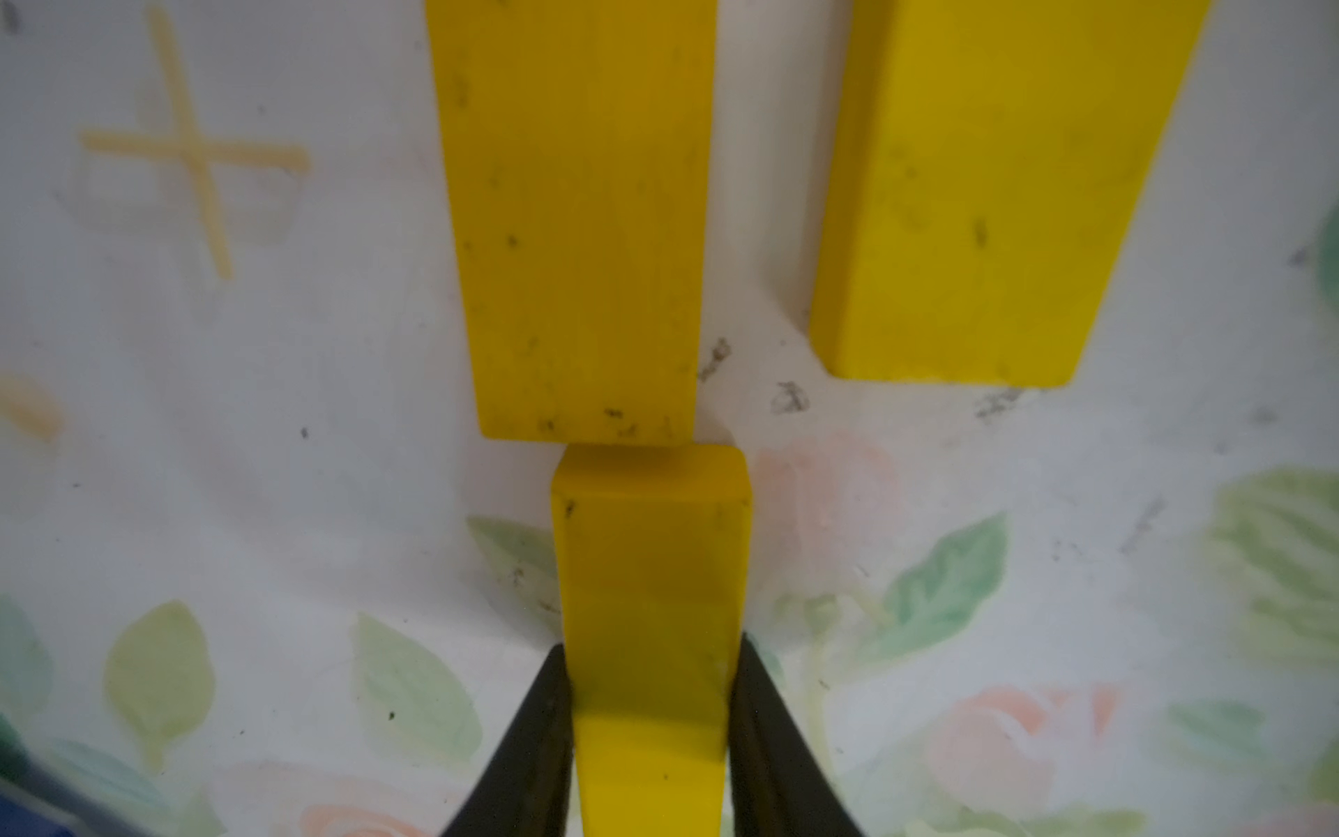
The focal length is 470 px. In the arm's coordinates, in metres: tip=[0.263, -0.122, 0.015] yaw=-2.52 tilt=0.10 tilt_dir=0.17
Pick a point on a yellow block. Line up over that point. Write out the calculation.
Yellow block: pixel (651, 580)
Going straight down, the gripper lands at: (655, 670)
Gap right in the image ~ 0.000 m
Gap up in the image ~ 0.033 m
Image right, in the arm's axes = (cos(yaw), sin(yaw)) = (cos(-2.52), sin(-2.52)) = (-0.813, -0.582)
Image up, in the arm's axes = (-sin(yaw), cos(yaw)) = (0.582, -0.813)
Move = gap right * image right + gap up * image up = 0.000 * (-0.813, -0.582) + 0.033 * (0.582, -0.813) = (0.019, -0.027) m
Target = tip + move = (0.263, -0.122) + (0.019, -0.027) = (0.282, -0.149) m
Length of the move = sqrt(0.019**2 + (-0.027)**2) = 0.033 m
Lined up before moving (within 0.02 m)? 0.033 >= 0.02, so no
